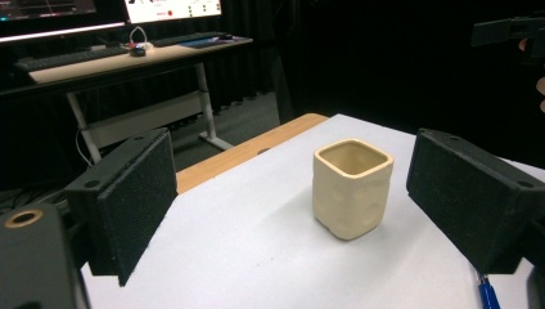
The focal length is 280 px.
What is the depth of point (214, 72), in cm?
243.0
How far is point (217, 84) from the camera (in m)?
2.49
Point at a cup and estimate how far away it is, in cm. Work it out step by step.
Pixel: (352, 166)
Edges: (349, 239), (355, 140)
Span in pixels = √((355 − 349)² + (239 − 140)²) = 99 px
True span ≈ 13.5 cm
Distance = focal length × true span ÷ span in pixels = 280 × 13.5 ÷ 99 = 38.2 cm
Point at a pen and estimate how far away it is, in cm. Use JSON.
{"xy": [491, 295], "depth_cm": 28.5}
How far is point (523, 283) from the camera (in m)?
0.31
